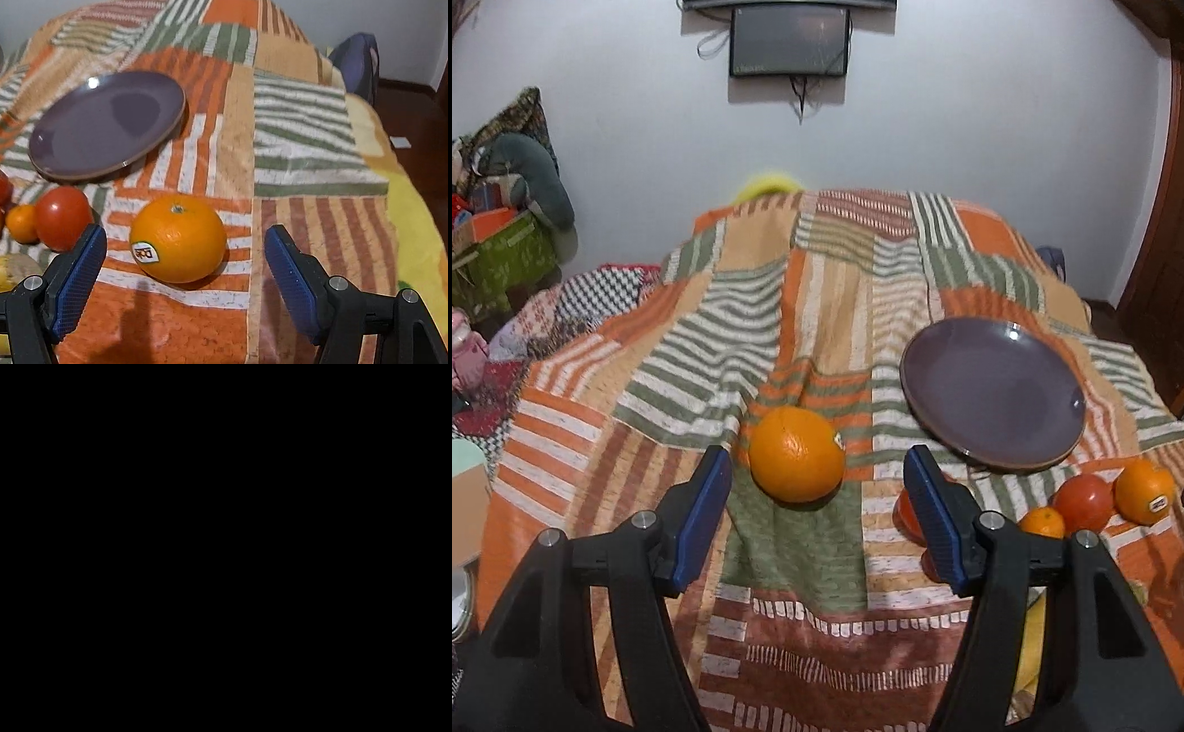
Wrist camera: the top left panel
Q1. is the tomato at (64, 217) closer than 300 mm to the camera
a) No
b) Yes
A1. b

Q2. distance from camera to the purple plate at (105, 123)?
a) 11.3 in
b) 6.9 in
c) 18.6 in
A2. a

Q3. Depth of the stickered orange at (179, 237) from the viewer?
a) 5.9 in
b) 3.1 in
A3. a

